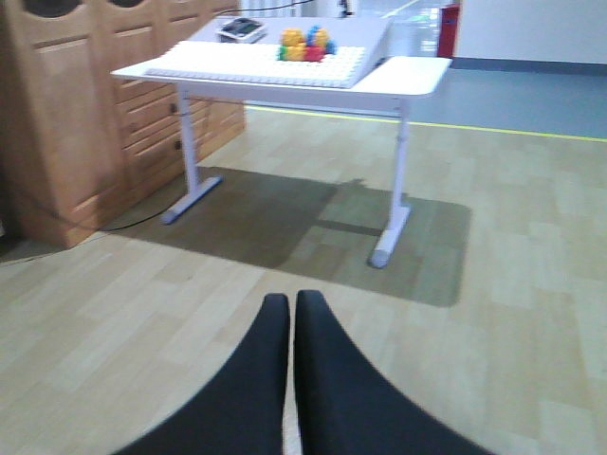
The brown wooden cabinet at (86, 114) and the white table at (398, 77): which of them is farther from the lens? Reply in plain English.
It would be the brown wooden cabinet.
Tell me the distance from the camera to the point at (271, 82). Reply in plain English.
1.52 meters or so.
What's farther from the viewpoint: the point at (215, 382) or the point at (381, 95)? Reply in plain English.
The point at (381, 95) is further away.
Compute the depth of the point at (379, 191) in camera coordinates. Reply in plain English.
Looks like 2.27 meters.
